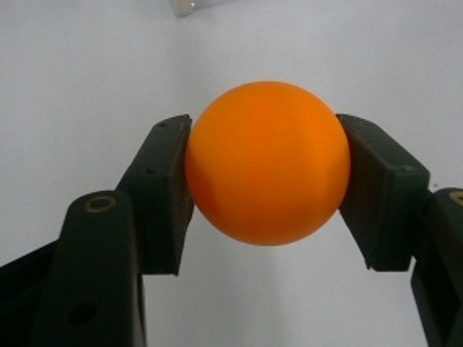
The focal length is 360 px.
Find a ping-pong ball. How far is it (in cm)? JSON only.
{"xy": [268, 155], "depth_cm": 8.4}
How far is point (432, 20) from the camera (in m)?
0.223
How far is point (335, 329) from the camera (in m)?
0.209
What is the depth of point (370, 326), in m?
0.207
